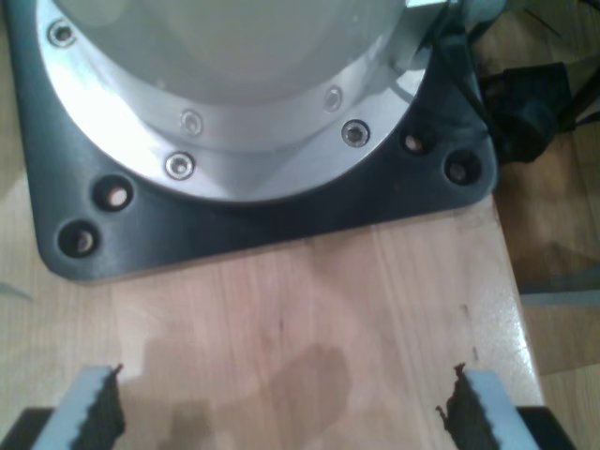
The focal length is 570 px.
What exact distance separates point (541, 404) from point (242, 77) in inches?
5.48

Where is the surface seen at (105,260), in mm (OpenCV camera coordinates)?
(-59, 9, 175)

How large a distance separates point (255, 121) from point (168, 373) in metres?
0.083

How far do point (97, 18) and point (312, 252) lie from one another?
9.8 centimetres

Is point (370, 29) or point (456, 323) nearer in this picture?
point (370, 29)

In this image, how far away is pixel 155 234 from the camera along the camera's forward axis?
177mm

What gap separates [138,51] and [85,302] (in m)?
0.090

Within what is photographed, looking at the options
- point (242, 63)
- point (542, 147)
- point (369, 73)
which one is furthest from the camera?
point (542, 147)

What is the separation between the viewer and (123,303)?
17.9 cm

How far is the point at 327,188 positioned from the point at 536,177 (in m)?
0.878

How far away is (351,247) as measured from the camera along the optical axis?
0.187 m

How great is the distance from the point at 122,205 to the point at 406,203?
90 mm

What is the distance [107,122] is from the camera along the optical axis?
17.1 cm

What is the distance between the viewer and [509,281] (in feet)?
0.623

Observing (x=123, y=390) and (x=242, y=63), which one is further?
(x=123, y=390)

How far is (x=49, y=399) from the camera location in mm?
174

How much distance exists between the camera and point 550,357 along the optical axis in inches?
36.98

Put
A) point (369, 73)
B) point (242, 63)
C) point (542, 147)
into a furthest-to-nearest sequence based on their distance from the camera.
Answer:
point (542, 147)
point (369, 73)
point (242, 63)

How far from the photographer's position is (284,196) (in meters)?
0.173

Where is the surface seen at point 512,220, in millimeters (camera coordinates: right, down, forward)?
(351, -14, 956)

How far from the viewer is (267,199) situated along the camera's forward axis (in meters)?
0.172

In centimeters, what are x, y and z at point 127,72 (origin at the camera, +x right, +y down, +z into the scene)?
(-4.1, -3.7, 13.5)

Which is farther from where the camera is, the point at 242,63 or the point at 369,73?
the point at 369,73
